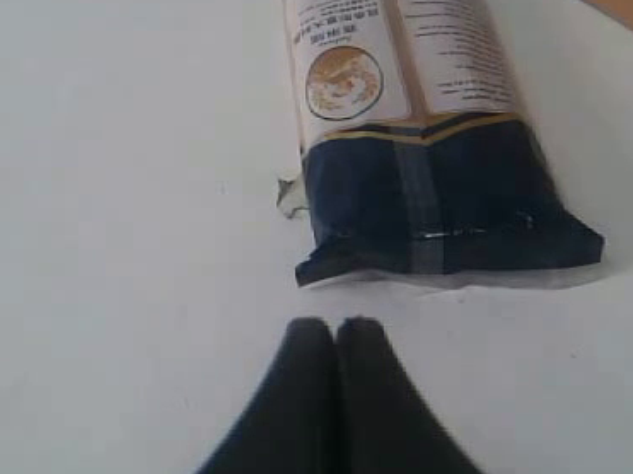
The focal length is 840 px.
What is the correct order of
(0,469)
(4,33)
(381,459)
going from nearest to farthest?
(381,459) → (0,469) → (4,33)

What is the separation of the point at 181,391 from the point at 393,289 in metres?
0.075

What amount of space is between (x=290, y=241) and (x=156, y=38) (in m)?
0.143

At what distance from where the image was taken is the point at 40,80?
36.8 cm

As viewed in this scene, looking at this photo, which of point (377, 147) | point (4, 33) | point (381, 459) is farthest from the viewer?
point (4, 33)

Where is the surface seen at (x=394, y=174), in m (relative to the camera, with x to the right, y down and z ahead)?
(0.026, -0.021, 0.277)

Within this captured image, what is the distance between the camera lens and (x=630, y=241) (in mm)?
287

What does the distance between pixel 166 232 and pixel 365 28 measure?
11.4cm

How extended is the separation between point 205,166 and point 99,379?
95 mm

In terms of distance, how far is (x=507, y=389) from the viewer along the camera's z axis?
25.4 cm

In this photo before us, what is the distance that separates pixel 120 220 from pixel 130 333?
5.1cm

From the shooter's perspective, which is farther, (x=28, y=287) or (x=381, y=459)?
(x=28, y=287)

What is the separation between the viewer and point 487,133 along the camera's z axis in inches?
11.24

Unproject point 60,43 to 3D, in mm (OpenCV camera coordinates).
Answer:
(-119, -90, 386)

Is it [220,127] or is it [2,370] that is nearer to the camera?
[2,370]

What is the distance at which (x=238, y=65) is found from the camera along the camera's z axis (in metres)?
0.365

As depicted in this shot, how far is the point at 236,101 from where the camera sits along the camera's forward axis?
0.350 m

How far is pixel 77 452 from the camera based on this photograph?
0.828 feet

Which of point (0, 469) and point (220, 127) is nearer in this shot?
point (0, 469)

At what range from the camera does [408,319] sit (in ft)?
0.895

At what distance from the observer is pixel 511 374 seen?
257 millimetres

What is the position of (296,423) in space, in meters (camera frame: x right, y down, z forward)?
(-0.002, 0.019, 0.089)
